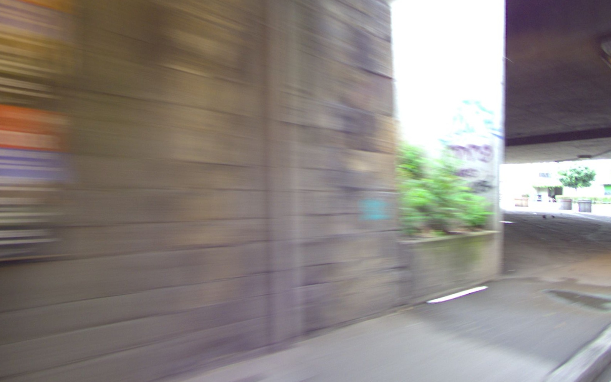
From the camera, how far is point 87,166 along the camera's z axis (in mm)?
2497

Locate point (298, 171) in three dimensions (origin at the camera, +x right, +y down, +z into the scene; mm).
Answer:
(-65, -172, 3598)

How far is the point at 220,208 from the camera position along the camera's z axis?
304cm

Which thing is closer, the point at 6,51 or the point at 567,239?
the point at 6,51

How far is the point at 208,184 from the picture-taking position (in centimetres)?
302

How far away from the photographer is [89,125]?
8.27 feet

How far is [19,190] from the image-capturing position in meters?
2.24

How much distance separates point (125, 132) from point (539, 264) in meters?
7.73

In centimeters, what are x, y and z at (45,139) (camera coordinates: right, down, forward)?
(-154, -29, 231)

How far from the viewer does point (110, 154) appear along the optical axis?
2.57m

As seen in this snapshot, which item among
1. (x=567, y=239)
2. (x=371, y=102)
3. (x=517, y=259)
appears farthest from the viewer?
(x=567, y=239)

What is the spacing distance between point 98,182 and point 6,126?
0.56m

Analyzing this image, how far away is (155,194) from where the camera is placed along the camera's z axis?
2.74 m

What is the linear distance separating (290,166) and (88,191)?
62.6 inches

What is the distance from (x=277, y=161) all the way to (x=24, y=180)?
182 cm

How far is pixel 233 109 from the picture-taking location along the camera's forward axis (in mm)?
3162

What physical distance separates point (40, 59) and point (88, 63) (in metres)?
0.26

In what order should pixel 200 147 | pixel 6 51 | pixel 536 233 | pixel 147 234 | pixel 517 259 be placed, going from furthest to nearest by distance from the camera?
pixel 536 233
pixel 517 259
pixel 200 147
pixel 147 234
pixel 6 51

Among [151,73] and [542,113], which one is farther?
[542,113]

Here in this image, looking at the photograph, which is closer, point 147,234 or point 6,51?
point 6,51

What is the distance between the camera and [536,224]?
56.0 ft

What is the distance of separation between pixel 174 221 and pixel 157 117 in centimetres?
74

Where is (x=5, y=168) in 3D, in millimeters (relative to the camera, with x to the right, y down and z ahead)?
(-1706, -126, 2220)
